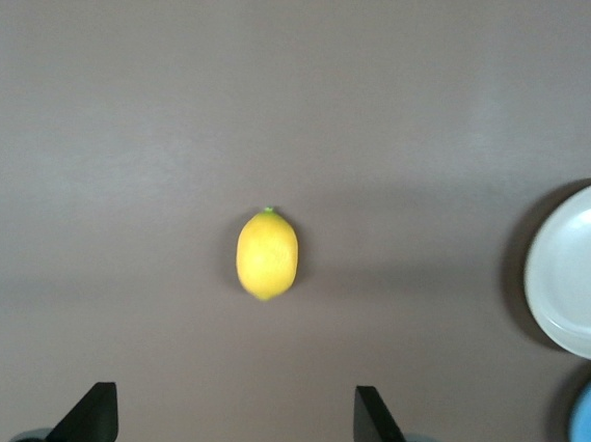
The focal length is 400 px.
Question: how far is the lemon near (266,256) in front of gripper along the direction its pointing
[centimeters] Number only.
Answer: 22.9

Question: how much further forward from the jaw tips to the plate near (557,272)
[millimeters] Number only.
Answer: 269

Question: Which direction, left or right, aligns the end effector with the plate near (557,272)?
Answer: right

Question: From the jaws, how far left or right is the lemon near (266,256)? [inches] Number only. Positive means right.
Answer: +0.6

